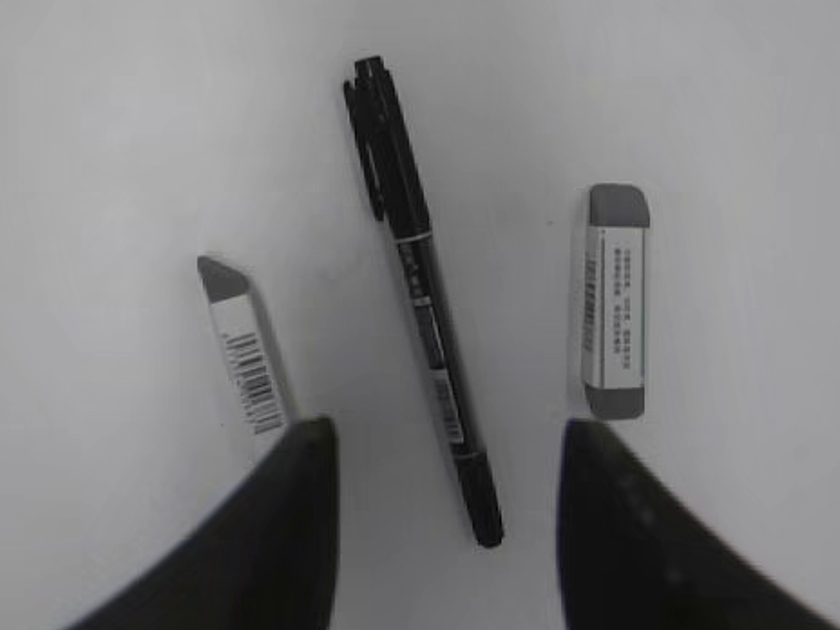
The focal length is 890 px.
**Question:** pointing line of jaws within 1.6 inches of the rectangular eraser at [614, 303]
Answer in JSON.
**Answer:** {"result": false}

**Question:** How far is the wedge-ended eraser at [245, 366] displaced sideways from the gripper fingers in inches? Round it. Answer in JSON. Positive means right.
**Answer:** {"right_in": -2}

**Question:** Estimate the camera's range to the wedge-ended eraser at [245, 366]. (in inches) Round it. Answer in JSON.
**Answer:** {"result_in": 9}

